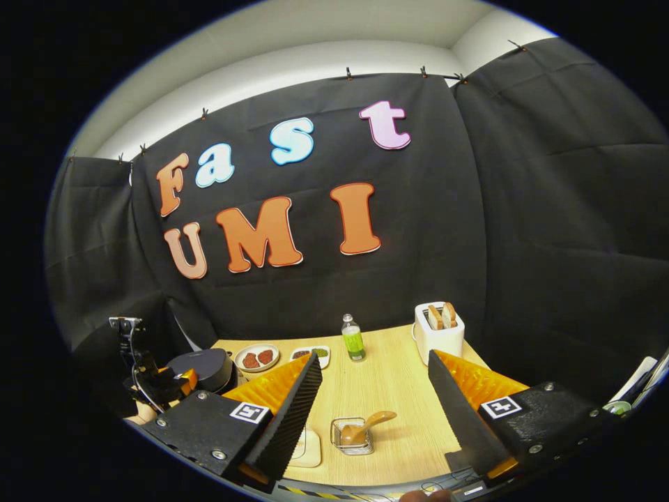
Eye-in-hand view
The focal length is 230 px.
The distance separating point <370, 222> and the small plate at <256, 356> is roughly 31.0 inches.
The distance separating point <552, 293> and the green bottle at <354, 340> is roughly 28.4 inches.
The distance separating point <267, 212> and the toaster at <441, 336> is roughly 31.7 inches.
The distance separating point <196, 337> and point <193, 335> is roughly 1.2 inches.
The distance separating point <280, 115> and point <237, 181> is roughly 15.1 inches.
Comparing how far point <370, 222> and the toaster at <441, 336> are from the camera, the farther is point <370, 222>.
